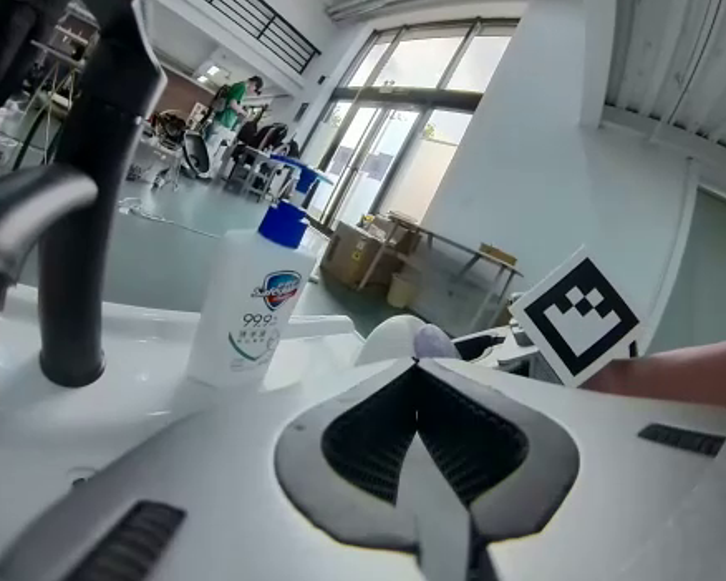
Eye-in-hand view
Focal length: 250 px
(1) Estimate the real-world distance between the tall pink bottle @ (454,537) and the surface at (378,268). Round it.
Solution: Not in this picture
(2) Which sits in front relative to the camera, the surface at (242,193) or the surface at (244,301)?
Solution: The surface at (244,301)
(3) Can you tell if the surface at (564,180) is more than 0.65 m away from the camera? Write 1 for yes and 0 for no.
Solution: 1
